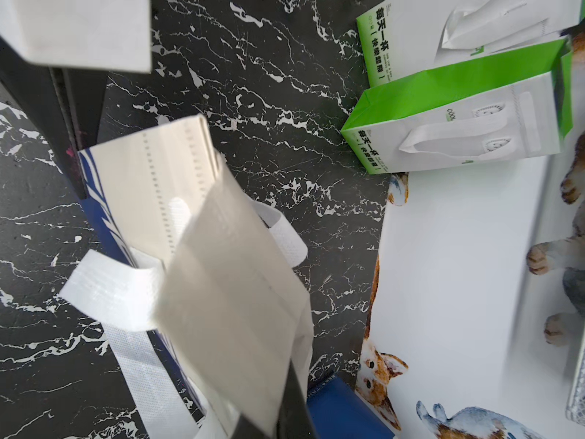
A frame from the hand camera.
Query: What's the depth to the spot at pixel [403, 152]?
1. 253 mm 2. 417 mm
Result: 2
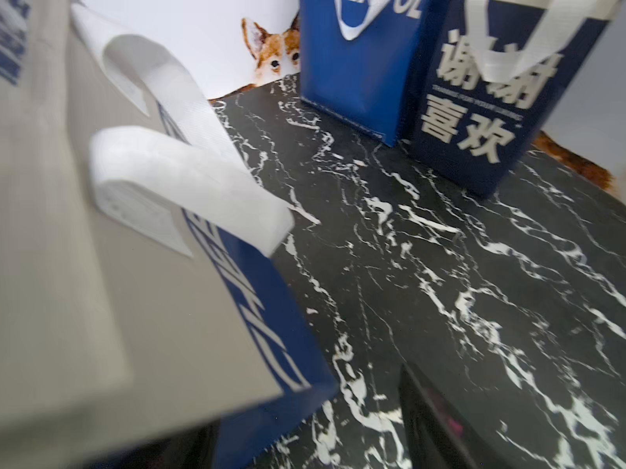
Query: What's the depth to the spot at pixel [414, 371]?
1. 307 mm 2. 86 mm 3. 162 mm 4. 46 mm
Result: 2
